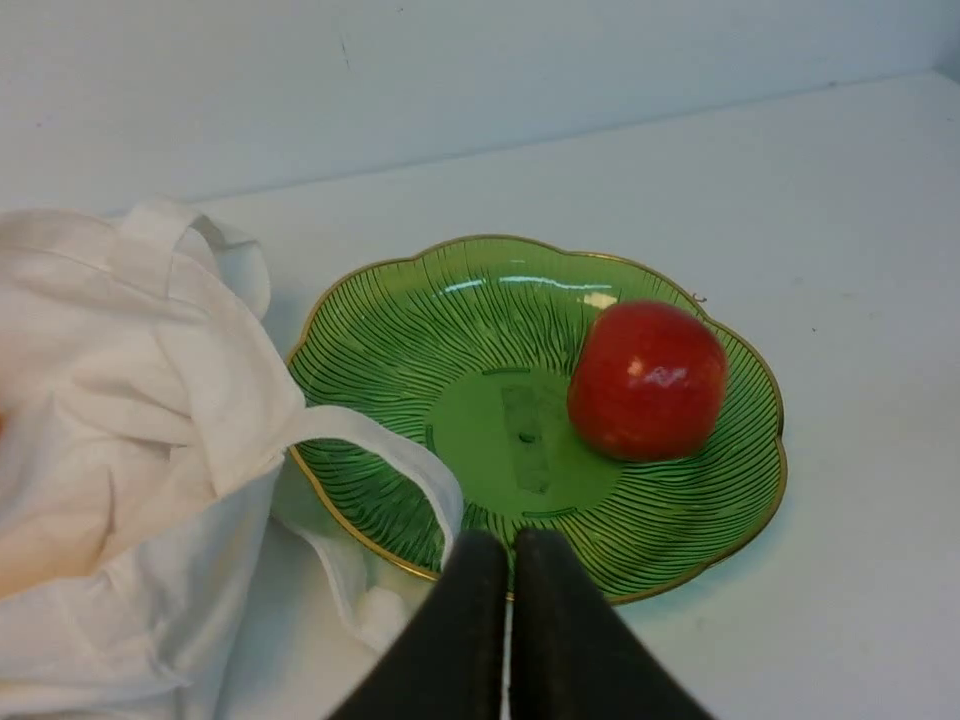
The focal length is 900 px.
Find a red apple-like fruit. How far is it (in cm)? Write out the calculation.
Pixel: (647, 380)
Endpoints: (623, 459), (677, 307)
Span in the image = √((677 − 623)² + (459 − 307)²) = 161 px
Actual span ≈ 7.8 cm
Distance = focal length × actual span / span in the image = 900 × 7.8 / 161 = 43.6 cm
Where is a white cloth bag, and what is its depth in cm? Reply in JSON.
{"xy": [101, 400], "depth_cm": 43.6}
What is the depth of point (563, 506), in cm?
43.6
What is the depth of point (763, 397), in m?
0.453
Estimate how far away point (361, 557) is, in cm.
38.7
